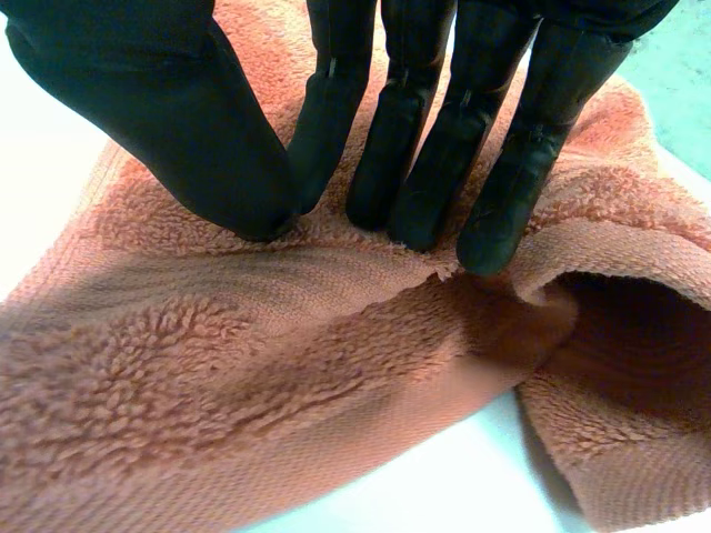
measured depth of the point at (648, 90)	55.9 centimetres
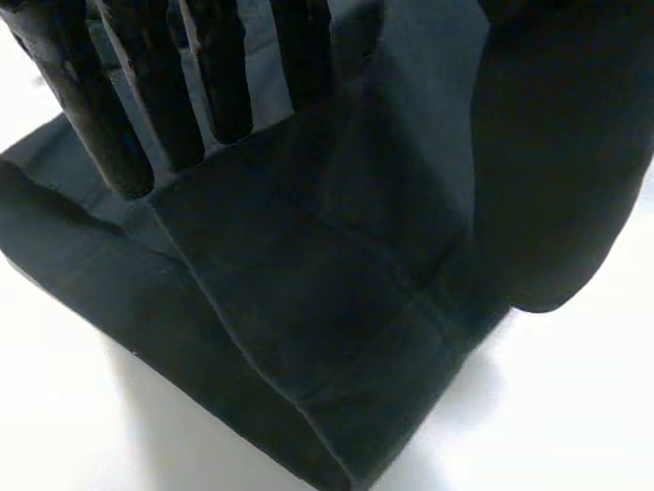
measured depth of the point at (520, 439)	19.9 centimetres
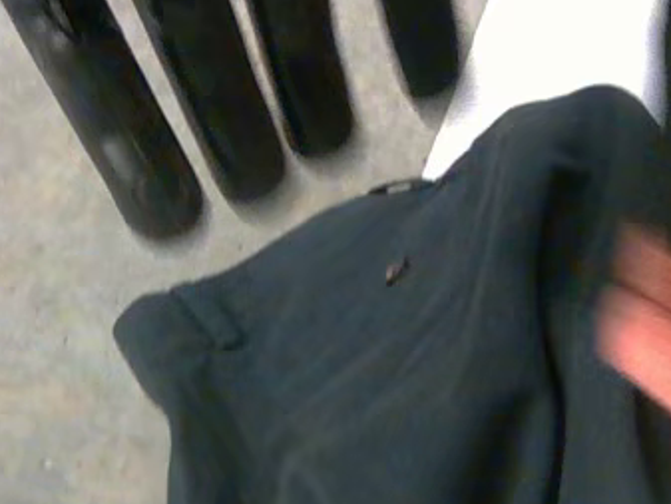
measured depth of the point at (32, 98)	49.8 centimetres
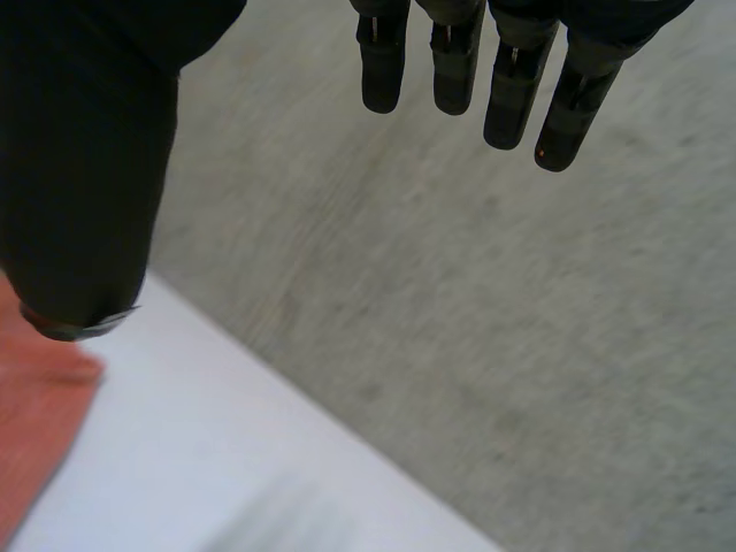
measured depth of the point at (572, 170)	61.4 centimetres
